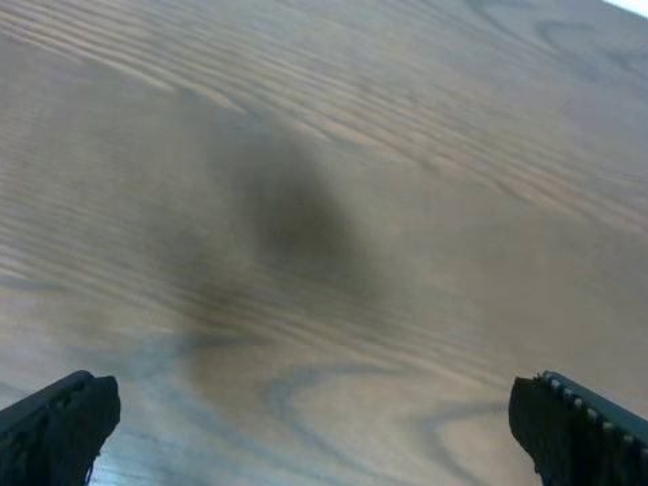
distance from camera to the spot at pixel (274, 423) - 29cm
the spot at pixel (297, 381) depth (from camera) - 31cm
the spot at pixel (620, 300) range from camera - 40cm
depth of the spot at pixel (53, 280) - 29cm
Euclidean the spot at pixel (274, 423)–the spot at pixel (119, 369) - 11cm
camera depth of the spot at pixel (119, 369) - 28cm
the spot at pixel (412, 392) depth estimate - 32cm
